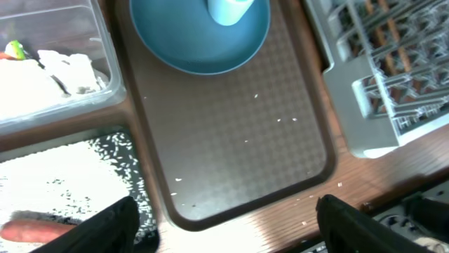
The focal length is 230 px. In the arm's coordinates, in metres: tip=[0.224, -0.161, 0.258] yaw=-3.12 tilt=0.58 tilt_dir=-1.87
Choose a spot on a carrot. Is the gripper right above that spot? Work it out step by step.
Carrot: at (22, 230)
Spot straight below the gripper: (190, 163)
Error right in the picture ≈ -0.208 m
Error up in the picture ≈ -0.083 m
Picture right, in the arm's axes = (cos(yaw), sin(yaw)) = (cos(-3.12), sin(-3.12)) = (-1.000, -0.022)
Picture up, in the arm's axes = (-sin(yaw), cos(yaw)) = (0.022, -1.000)
Move = error right * picture right + error up * picture up = -0.208 * (-1.000, -0.022) + (-0.083) * (0.022, -1.000) = (0.206, 0.088) m
Goal = tip + move = (0.224, -0.161) + (0.206, 0.088) = (0.430, -0.073) m
Length of the move = sqrt(0.206^2 + 0.088^2) = 0.224 m
Lined up (within 0.02 m)? 0.224 >= 0.02, so no
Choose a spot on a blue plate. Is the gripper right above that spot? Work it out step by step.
Blue plate: at (205, 48)
Spot straight below the gripper: (190, 163)
Error right in the picture ≈ 0.018 m
Error up in the picture ≈ 0.184 m
Picture right, in the arm's axes = (cos(yaw), sin(yaw)) = (cos(-3.12), sin(-3.12)) = (-1.000, -0.022)
Picture up, in the arm's axes = (-sin(yaw), cos(yaw)) = (0.022, -1.000)
Move = error right * picture right + error up * picture up = 0.018 * (-1.000, -0.022) + 0.184 * (0.022, -1.000) = (-0.014, -0.184) m
Goal = tip + move = (0.224, -0.161) + (-0.014, -0.184) = (0.210, -0.345) m
Length of the move = sqrt((-0.014)^2 + (-0.184)^2) = 0.185 m
Lined up (within 0.02 m)? 0.185 >= 0.02, so no
